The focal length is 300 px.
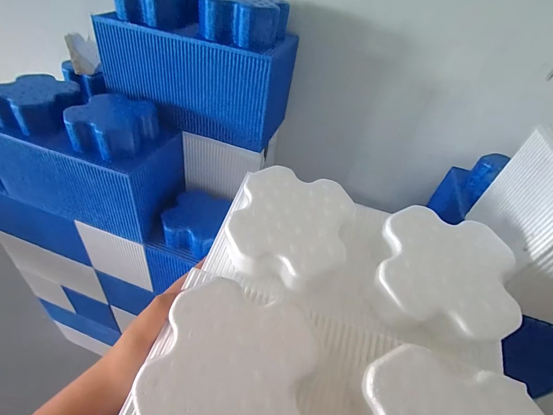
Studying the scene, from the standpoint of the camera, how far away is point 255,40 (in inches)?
17.08

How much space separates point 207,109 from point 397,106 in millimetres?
336

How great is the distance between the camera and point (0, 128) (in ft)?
1.54

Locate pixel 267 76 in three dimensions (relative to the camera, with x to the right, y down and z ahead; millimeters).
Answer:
(-15, -188, 442)

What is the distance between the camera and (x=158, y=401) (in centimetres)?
18.9

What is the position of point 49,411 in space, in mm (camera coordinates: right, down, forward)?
(-202, 182, 249)

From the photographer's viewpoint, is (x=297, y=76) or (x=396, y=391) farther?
(x=297, y=76)

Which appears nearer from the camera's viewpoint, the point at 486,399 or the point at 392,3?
the point at 486,399

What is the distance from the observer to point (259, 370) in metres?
0.20

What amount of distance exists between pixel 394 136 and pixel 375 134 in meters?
0.03

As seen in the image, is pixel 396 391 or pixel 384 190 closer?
pixel 396 391

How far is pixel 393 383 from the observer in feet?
0.68

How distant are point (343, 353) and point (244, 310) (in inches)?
4.02

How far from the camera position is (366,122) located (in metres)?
0.60

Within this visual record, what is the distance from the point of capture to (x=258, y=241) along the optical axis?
0.934ft

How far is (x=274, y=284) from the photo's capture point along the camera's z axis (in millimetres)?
318

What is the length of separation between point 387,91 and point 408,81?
1.43 inches

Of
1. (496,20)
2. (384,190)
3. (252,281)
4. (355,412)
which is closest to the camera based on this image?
(355,412)

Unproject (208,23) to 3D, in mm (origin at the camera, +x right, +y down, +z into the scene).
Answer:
(-98, -259, 431)

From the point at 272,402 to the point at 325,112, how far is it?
1.741 ft

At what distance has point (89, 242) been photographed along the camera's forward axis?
0.58 meters

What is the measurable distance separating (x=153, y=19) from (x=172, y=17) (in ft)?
0.09

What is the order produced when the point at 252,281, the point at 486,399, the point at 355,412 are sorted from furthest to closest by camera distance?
the point at 252,281 > the point at 355,412 > the point at 486,399
